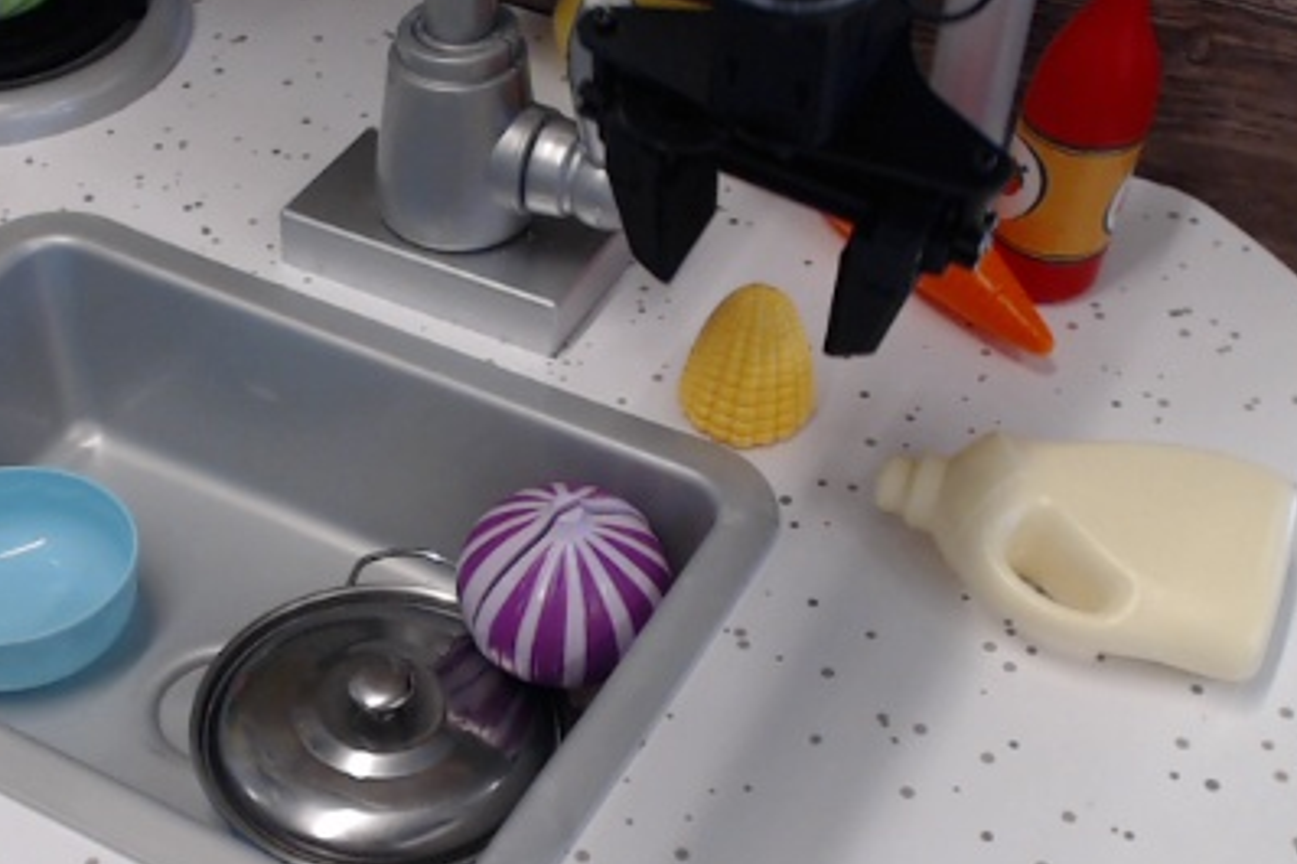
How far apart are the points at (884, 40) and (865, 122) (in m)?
0.018
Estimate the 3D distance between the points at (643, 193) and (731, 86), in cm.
4.7
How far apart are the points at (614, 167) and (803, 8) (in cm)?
8.6
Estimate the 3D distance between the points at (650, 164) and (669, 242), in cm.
3.6
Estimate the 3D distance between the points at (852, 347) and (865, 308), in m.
0.018
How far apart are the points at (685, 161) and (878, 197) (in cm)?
5.5
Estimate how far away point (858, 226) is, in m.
0.435
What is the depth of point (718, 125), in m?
0.452
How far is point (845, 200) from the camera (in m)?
0.441
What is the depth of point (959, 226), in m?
0.430
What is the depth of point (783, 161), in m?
0.445
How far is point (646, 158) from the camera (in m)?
0.453
